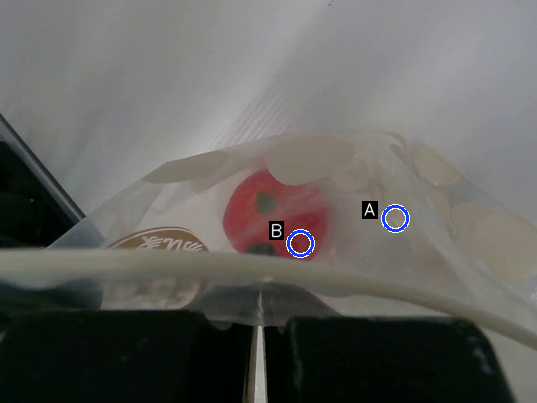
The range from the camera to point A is 219 millimetres.
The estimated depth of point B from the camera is 235 millimetres.
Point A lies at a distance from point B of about 66 millimetres.
